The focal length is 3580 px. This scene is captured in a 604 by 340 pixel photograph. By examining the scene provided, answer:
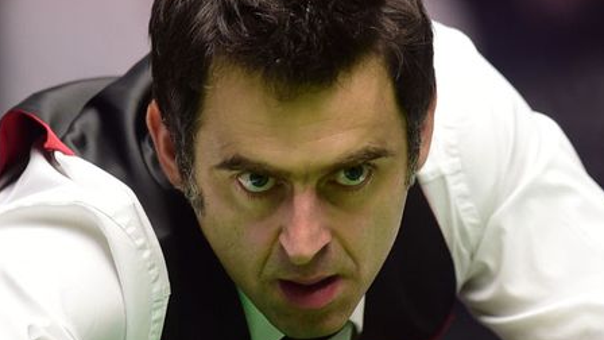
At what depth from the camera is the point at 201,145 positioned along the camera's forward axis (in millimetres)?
4459

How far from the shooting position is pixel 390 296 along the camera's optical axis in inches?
206

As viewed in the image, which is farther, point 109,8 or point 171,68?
point 109,8

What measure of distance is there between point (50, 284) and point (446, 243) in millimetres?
1041

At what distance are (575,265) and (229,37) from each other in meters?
0.99

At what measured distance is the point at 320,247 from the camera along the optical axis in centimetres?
434

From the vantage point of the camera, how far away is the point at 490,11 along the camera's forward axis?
8.41m

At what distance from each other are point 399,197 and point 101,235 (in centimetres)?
39

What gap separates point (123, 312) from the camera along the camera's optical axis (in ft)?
14.8

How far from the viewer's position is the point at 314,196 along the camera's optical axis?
4.33m

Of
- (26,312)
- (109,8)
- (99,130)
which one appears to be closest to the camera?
(26,312)

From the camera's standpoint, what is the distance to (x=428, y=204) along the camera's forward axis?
516 centimetres

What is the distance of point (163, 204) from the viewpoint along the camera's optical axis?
476cm

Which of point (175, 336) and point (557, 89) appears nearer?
point (175, 336)

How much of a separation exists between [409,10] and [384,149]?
227 millimetres

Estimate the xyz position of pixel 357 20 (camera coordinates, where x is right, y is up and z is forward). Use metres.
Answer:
(0.07, 0.18, 4.44)

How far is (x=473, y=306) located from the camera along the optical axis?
546cm

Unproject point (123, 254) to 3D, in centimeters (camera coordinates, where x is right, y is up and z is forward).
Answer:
(-23, -11, 452)

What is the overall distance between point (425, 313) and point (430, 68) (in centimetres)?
74

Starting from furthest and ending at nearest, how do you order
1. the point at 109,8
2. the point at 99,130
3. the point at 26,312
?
the point at 109,8, the point at 99,130, the point at 26,312

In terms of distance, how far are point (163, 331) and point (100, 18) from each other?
147 inches

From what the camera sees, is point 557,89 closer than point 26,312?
No

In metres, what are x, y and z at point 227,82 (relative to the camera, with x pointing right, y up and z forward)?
(-0.09, 0.11, 4.38)
